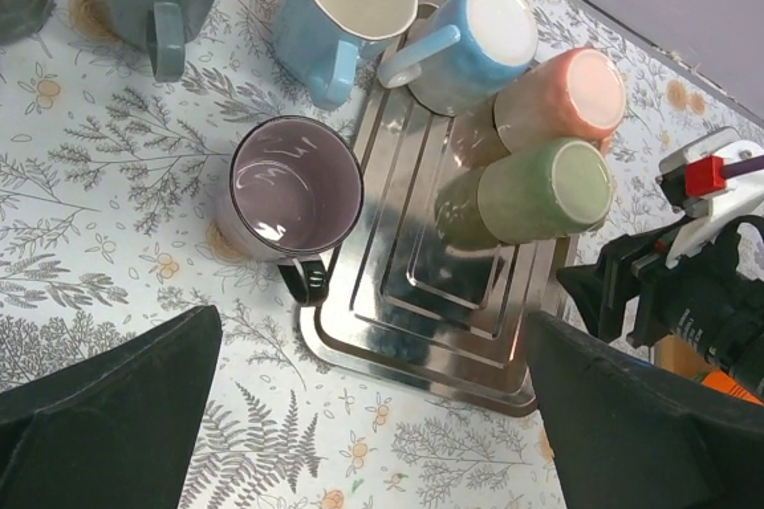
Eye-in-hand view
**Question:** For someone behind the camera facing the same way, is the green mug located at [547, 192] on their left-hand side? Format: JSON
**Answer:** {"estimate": "no"}

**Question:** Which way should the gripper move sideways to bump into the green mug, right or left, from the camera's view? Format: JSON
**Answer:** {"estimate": "right"}

